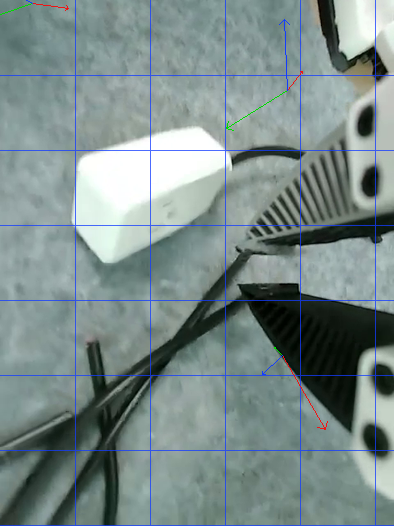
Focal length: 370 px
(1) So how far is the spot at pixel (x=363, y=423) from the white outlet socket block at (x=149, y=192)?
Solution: about 7.3 cm
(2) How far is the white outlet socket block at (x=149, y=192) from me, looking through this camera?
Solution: about 9.9 cm
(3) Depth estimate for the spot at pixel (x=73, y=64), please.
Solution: about 12.6 cm
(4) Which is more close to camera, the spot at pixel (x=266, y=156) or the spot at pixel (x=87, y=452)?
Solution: the spot at pixel (x=87, y=452)
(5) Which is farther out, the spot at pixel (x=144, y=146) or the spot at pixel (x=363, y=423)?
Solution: the spot at pixel (x=144, y=146)
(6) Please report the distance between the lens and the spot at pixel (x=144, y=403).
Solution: about 12.6 cm
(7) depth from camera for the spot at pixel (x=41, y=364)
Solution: about 11.1 cm
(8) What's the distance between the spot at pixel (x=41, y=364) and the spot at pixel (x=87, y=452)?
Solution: about 3.1 cm
